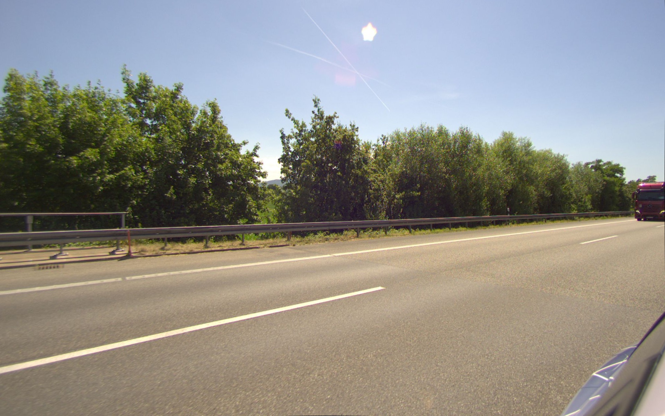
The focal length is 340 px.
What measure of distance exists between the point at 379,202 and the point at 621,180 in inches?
1918

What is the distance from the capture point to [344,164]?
21462mm

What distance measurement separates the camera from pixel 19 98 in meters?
12.4

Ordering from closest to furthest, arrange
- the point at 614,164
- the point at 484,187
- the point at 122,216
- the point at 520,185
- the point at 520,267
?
the point at 520,267 → the point at 122,216 → the point at 484,187 → the point at 520,185 → the point at 614,164

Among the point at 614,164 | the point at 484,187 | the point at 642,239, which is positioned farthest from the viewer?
the point at 614,164

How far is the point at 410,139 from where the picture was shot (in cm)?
2518

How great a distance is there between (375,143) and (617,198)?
5020cm

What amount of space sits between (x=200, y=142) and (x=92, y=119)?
20.5 feet

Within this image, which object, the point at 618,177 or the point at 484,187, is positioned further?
the point at 618,177

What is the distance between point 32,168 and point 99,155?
2050mm

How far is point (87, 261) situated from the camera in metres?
9.04

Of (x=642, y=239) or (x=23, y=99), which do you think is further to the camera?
(x=642, y=239)

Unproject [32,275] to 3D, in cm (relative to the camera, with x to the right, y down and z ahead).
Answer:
(-632, 146, 735)

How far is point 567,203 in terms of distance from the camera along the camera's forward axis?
141 ft

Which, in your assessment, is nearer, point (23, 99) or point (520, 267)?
point (520, 267)

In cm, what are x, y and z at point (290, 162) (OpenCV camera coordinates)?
(-229, -245, 2092)

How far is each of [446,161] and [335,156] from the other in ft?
34.7

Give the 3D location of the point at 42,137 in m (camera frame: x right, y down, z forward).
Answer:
(-9.86, -2.21, 11.86)

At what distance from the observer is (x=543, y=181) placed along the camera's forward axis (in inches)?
1444

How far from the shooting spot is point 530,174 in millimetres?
34767

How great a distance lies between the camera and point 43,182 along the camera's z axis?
12276 mm

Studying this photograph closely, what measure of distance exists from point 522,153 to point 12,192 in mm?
37264

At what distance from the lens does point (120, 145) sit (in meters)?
14.0
